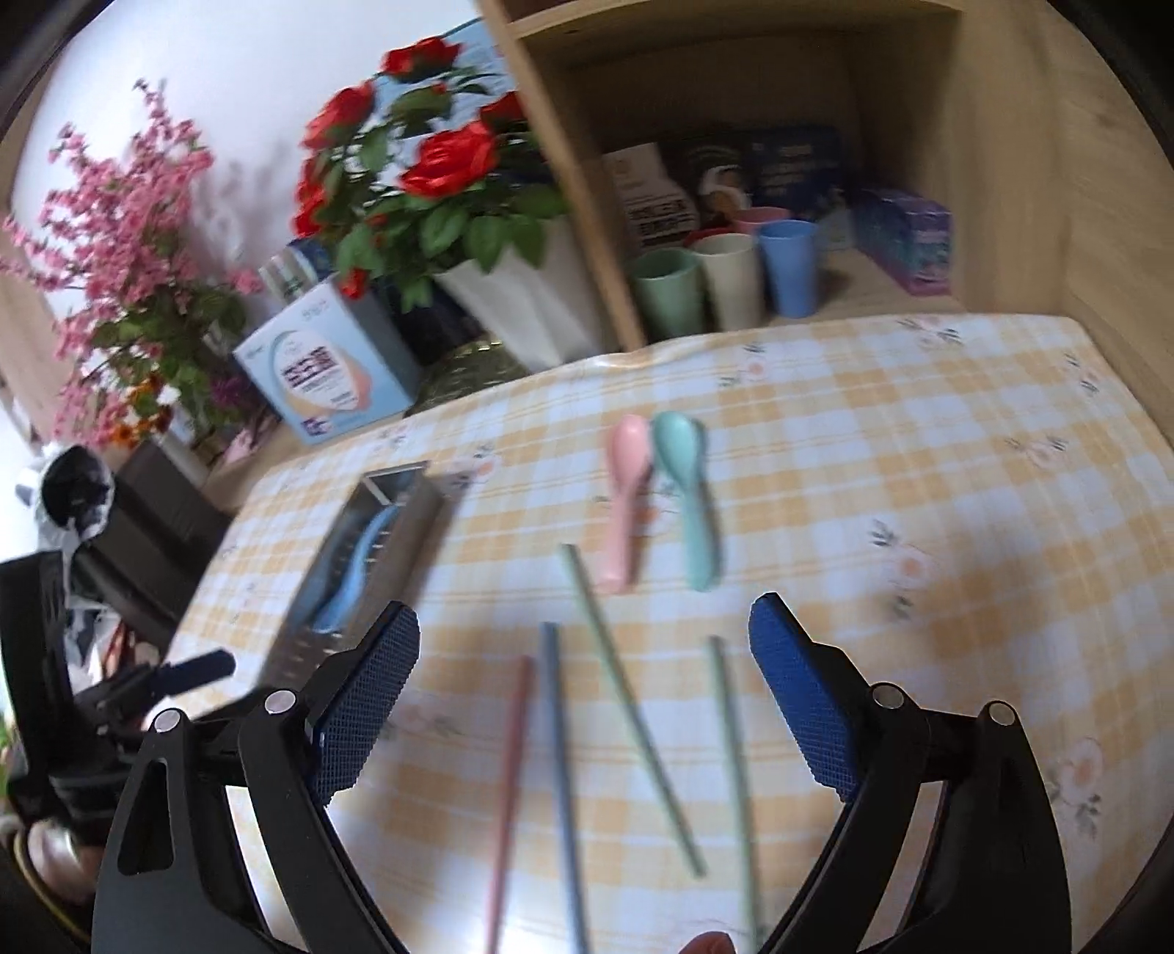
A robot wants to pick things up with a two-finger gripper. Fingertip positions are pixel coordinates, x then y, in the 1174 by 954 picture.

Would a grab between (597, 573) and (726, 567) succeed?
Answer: No

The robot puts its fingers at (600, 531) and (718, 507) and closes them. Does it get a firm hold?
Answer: Yes

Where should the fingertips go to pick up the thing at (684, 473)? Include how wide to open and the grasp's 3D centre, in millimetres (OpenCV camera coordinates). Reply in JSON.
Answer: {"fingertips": [[599, 515], [719, 495]], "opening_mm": 84, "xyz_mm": [53, 13, 304]}

